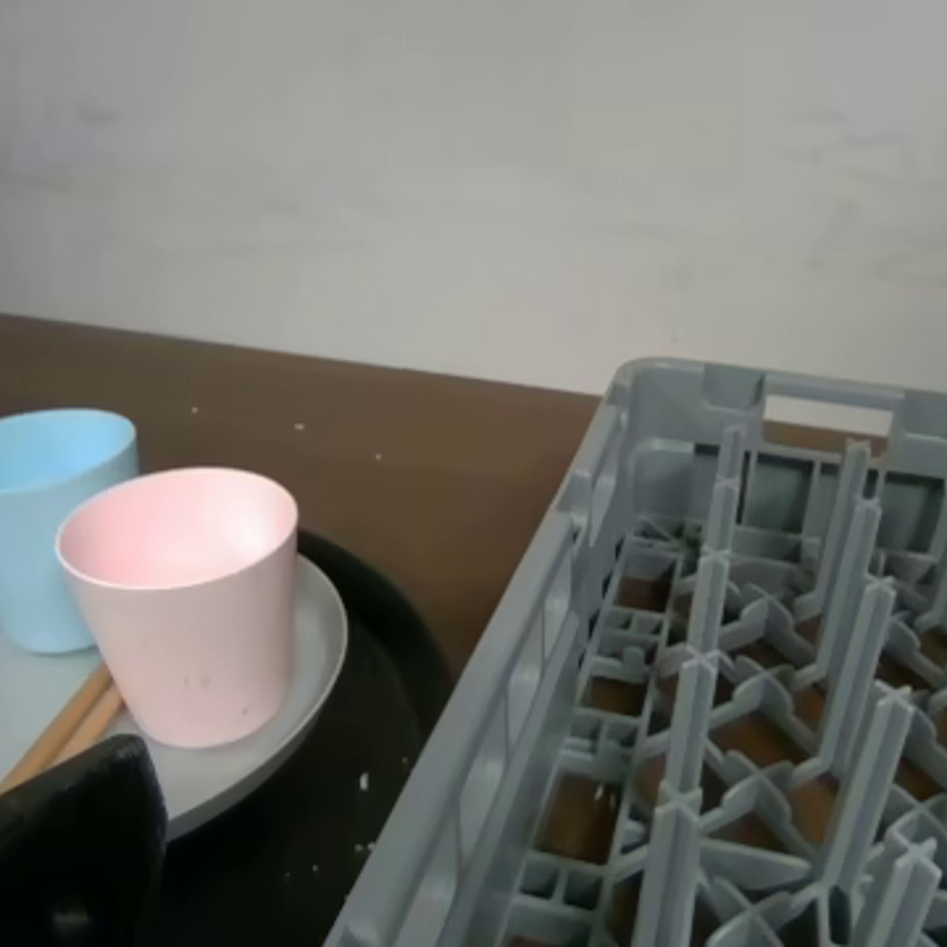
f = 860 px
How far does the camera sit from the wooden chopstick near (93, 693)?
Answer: ~31.8 cm
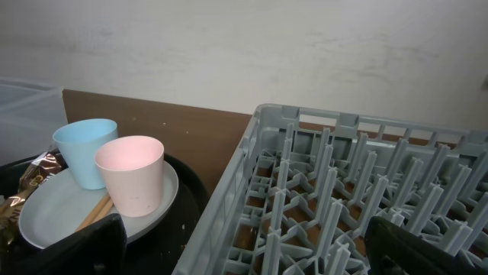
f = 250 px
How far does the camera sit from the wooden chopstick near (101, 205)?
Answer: ~31.0 cm
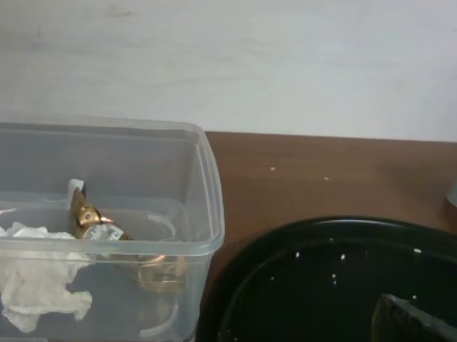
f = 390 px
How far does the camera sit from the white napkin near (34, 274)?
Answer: ~23.0 cm
